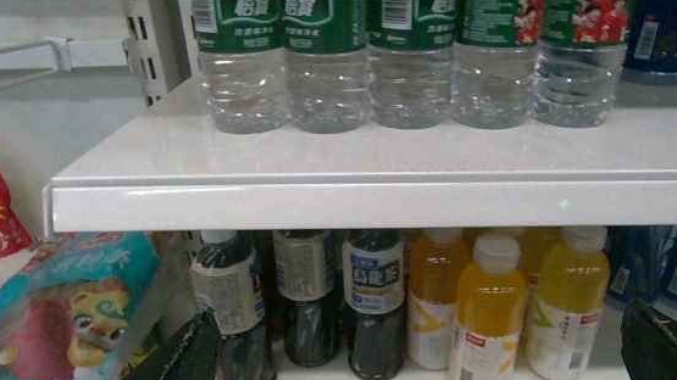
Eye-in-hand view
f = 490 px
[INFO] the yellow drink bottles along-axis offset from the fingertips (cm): 27.0
